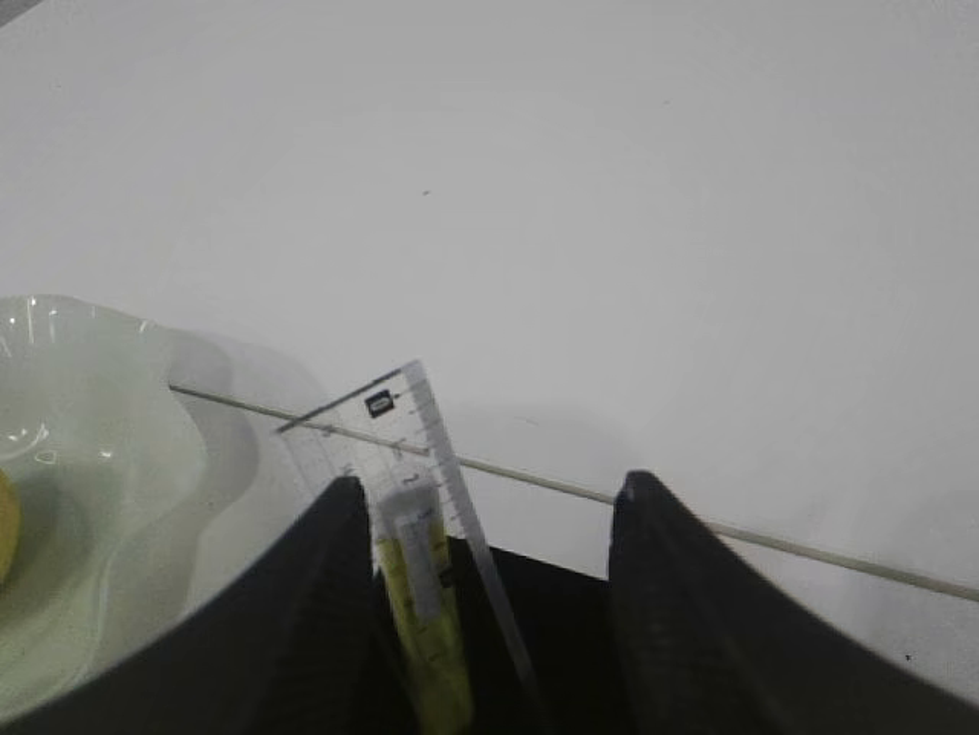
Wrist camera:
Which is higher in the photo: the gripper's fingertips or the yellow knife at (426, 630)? The gripper's fingertips.
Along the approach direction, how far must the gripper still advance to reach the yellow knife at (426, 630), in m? 0.031 m.
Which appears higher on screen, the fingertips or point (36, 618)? The fingertips.
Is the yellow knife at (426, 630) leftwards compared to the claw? yes
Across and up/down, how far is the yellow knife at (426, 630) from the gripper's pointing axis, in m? 0.013 m left and 0.059 m down.
